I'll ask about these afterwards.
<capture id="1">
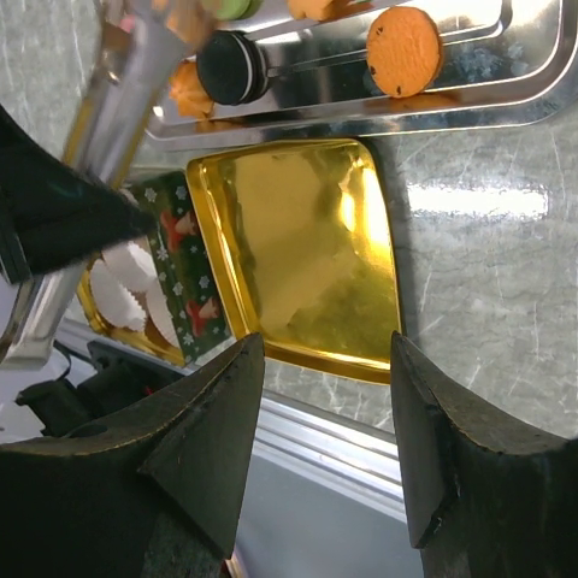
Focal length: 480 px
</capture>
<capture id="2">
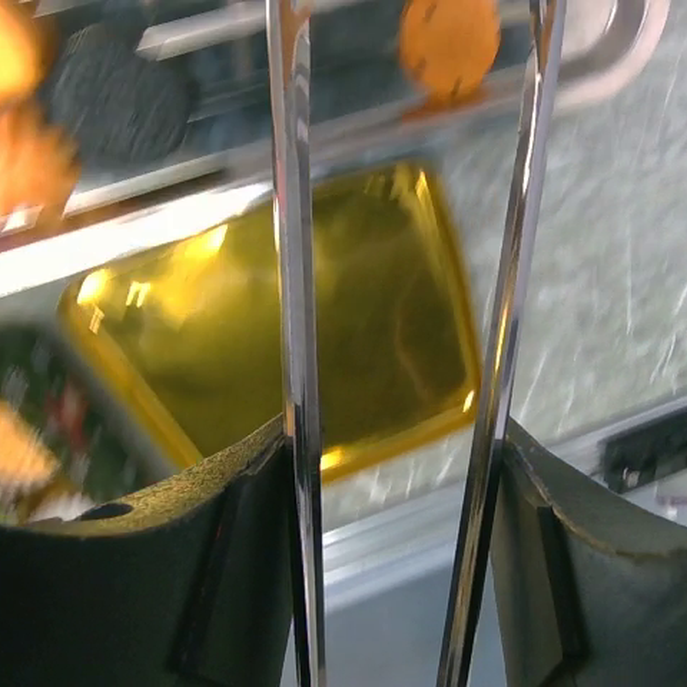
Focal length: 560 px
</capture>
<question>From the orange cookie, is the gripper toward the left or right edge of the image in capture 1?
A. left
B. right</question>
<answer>A</answer>
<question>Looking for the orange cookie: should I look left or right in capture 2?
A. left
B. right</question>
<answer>B</answer>
